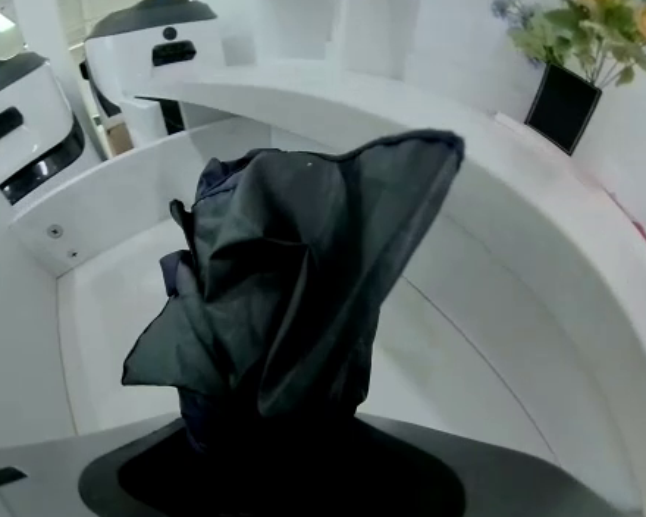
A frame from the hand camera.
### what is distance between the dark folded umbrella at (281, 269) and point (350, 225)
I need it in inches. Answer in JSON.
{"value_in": 1}

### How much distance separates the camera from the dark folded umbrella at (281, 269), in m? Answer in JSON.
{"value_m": 0.08}

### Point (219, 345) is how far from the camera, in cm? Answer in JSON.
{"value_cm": 7}

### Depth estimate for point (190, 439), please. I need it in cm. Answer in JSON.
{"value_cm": 6}

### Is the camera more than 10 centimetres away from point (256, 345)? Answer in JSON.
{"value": false}

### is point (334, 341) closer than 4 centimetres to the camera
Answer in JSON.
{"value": false}

